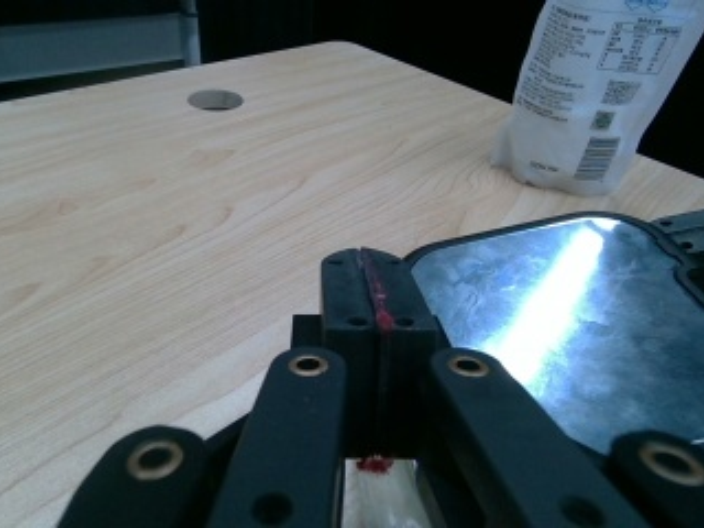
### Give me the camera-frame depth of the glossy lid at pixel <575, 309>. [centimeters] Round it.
The camera is 11 centimeters from the glossy lid at pixel <575, 309>.

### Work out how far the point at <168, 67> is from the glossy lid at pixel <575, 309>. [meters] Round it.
Around 1.76 meters, point to point.

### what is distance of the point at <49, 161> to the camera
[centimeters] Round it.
Approximately 31 centimeters.

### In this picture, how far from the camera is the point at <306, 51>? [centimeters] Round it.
Somewhere near 56 centimeters.

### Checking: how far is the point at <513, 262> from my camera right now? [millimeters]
Approximately 129 millimeters.

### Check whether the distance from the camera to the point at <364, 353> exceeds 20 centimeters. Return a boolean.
false

